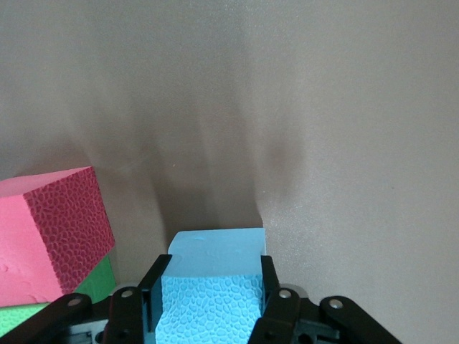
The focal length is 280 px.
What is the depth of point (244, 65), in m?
0.164
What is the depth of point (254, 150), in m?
0.176
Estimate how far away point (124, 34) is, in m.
0.163
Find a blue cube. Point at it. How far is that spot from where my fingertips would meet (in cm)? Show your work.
Where the fingertips would meet: at (214, 280), depth ≈ 16.4 cm
Blue cube: at (212, 287), depth ≈ 13.3 cm
Forward = object depth - fingertip depth = 13.3 - 16.4 = -3.1 cm
Right of the fingertips ≈ 0.1 cm
Down from the fingertips ≈ -0.8 cm
Distance = √(forward² + right² + down²) = √((-3.1)² + 0.1² + (-0.8)²) = 3.2 cm
